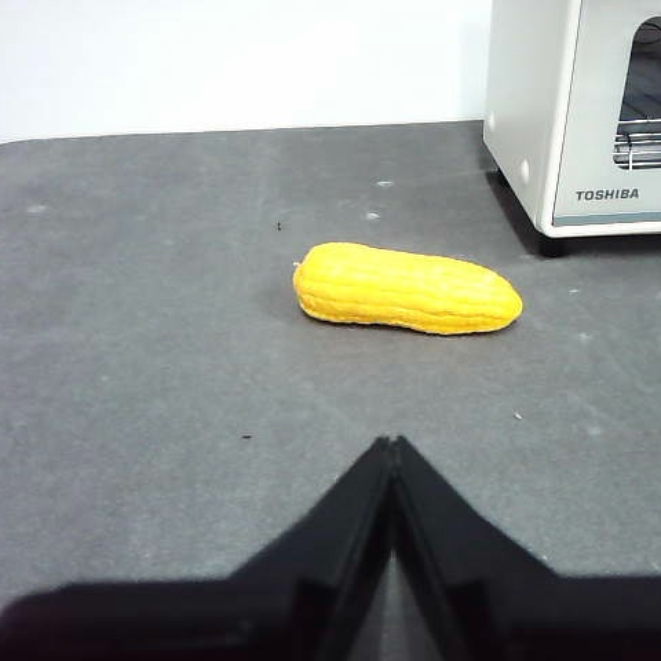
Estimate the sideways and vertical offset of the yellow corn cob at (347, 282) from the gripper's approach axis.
left by 26 mm and down by 28 mm
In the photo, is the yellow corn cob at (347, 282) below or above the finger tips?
above
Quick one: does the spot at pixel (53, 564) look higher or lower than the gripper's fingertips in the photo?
lower
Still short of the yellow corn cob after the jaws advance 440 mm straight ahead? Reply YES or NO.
NO
